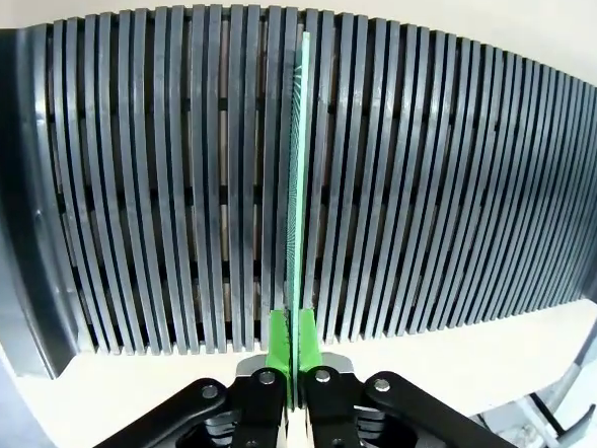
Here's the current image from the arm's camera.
Checking: how far is the spot at pixel (100, 416) from the spot at pixel (592, 155)? Give it in cm. Format: JSON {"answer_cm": 41.8}
Give me the range from the camera to the spot at pixel (480, 222). Give it in cm. Format: JSON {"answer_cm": 19.8}
Give the depth of the spot at pixel (588, 162) relative to the camera. Give it in cm. Format: JSON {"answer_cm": 19.9}
Can you estimate how far the spot at pixel (564, 65) is from the spot at pixel (588, 162)? Give it in cm. Format: JSON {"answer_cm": 7.1}
Along the viewing direction, how far away is the spot at pixel (100, 416)? Give it in cm. Format: JSON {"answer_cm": 23.2}
